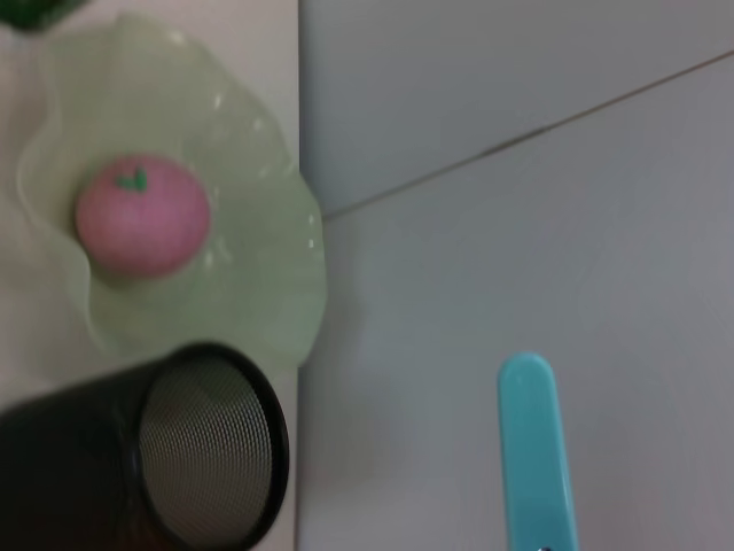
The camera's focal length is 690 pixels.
camera-to-point at [567, 324] distance - 41.5 cm
d(the point at [330, 281], the point at [322, 258]) - 7.5 cm
closer one (the point at [330, 281], the point at [622, 465]) - the point at [622, 465]
range to the point at [246, 333] - 41.4 cm
depth at the point at [504, 168] - 48.6 cm
Distance (the point at [504, 168], the point at [567, 324]) - 12.8 cm
